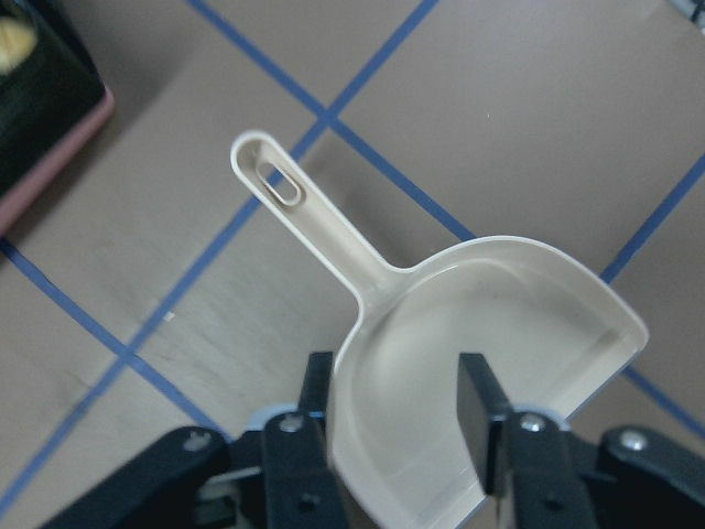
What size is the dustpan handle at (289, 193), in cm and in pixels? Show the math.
Real size ≈ 16.1 cm
Endpoints: (237, 138), (383, 292)
Apparent size = √((383 − 237)² + (292 − 138)²) = 212 px
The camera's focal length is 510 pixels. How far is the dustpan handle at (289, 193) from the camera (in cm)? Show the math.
Depth = focal length × real size ÷ apparent size = 510 × 16.1 ÷ 212 = 38.7 cm
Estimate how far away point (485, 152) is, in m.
0.390
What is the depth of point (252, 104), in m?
0.395
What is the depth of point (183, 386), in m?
0.380
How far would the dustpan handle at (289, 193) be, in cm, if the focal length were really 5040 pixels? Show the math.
Depth = focal length × real size ÷ apparent size = 5040 × 16.1 ÷ 212 = 382.8 cm
